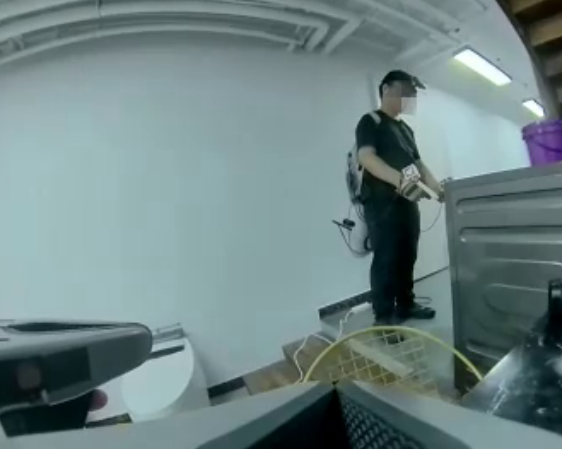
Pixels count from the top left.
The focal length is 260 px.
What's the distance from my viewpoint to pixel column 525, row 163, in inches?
131.6 inches
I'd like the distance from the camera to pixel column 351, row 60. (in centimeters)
218.4 centimeters
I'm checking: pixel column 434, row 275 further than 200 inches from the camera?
No
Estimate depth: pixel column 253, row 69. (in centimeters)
186.6 centimeters
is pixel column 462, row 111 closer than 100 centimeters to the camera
No
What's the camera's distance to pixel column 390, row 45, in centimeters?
229.2 centimeters
